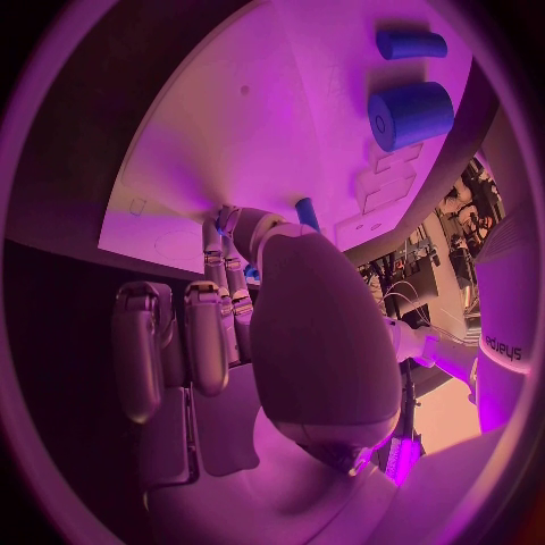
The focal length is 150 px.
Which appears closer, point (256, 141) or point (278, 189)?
point (256, 141)

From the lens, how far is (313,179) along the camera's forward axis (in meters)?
0.121

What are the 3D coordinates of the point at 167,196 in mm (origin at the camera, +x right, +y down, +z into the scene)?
(-77, -46, 97)

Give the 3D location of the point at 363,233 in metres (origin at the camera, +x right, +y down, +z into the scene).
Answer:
(0.184, -0.060, 0.257)

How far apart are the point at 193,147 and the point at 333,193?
137 mm

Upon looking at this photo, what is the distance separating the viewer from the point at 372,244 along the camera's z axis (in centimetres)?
39.1

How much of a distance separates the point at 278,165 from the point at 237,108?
0.149 feet

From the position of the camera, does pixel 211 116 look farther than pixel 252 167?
No

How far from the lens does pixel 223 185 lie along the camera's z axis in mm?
104

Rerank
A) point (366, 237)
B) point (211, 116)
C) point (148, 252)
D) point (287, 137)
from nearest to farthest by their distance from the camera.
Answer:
point (211, 116) → point (287, 137) → point (148, 252) → point (366, 237)

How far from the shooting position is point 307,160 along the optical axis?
102mm

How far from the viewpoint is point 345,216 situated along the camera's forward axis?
0.198m

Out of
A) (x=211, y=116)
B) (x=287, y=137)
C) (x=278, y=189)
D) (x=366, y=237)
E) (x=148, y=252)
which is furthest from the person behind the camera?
(x=366, y=237)

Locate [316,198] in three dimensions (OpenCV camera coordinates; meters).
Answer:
(0.048, -0.060, 0.143)

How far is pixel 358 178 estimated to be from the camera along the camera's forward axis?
0.427 feet

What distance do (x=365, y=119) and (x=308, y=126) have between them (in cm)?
4.7

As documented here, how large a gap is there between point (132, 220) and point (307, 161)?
0.164 metres

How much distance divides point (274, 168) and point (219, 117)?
5.0 centimetres

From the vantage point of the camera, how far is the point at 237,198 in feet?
0.387

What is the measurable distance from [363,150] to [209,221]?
144mm

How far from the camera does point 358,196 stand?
151mm

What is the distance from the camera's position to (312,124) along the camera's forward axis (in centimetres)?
7.8

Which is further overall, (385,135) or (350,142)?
(350,142)
